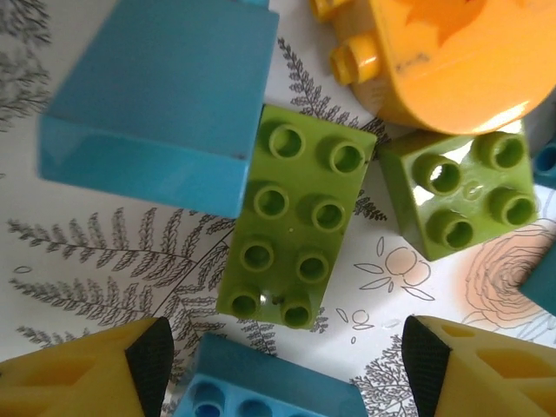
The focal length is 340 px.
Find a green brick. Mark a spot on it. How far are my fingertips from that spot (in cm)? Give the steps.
Where the fingertips would meet: at (287, 332), depth ~ 9.4 cm
Green brick: at (291, 226), depth ~ 9.5 cm
Forward = object depth - fingertip depth = 9.5 - 9.4 = 0.1 cm
Right of the fingertips ~ 0.1 cm
Down from the fingertips ~ -3.0 cm
Straight-line distance = sqrt(forward**2 + right**2 + down**2) = sqrt(0.1**2 + 0.1**2 + (-3.0)**2) = 3.0 cm
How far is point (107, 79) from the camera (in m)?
0.054
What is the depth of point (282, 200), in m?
0.091
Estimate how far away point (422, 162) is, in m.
0.083
